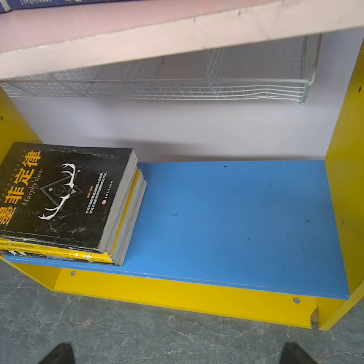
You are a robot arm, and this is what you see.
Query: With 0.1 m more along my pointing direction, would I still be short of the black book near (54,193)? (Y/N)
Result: Y
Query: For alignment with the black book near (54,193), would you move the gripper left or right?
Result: The answer is left.
